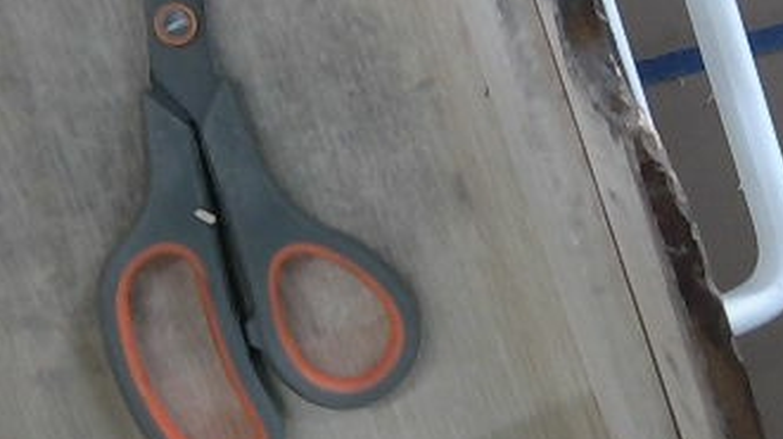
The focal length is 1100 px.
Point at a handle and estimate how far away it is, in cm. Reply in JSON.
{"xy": [202, 406], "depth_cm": 28.5}
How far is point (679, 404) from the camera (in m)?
0.26
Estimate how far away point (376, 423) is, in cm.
29.3
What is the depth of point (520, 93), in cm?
25.7
